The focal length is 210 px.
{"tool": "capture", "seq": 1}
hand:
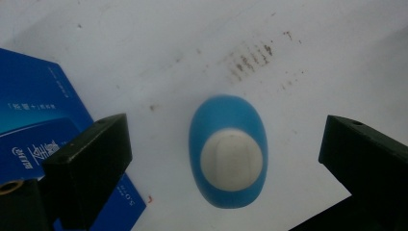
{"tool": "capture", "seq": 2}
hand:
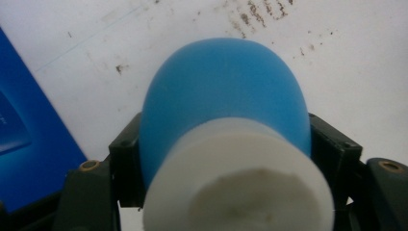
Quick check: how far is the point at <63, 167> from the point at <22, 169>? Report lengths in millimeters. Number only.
37

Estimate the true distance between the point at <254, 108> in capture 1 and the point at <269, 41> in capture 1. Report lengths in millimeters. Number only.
93

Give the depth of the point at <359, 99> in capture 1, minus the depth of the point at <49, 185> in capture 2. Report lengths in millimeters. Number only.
103

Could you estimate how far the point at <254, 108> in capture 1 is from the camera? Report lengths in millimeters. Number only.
292

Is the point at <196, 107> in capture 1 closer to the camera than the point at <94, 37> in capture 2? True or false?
False.

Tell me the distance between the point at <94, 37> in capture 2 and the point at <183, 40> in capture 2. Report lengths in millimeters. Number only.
88

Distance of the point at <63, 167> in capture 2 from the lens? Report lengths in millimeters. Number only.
201

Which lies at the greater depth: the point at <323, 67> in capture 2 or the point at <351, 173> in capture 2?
point at <323, 67> in capture 2

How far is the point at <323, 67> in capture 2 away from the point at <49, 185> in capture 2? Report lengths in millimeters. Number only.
281

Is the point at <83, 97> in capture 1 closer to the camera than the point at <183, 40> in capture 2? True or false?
False.

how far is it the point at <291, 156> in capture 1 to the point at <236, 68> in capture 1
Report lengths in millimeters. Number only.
146

